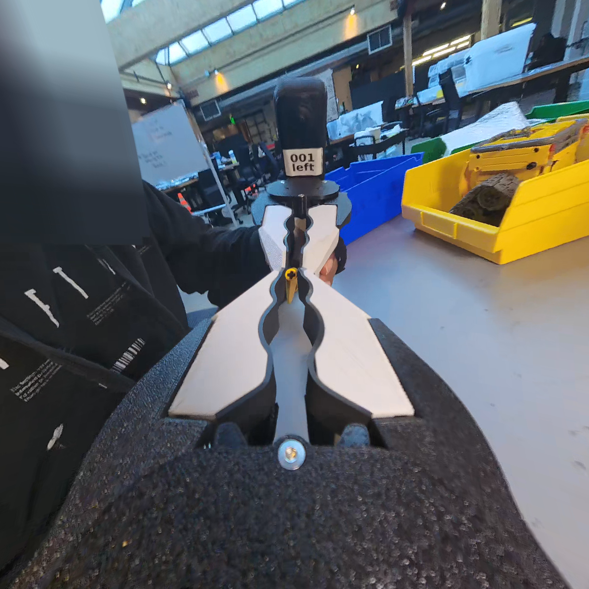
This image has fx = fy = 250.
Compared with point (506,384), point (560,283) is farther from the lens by 2.6 inches.
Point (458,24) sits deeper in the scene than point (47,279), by 185.7 inches.
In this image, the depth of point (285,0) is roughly 195.6 inches.
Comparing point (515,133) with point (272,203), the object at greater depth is point (515,133).
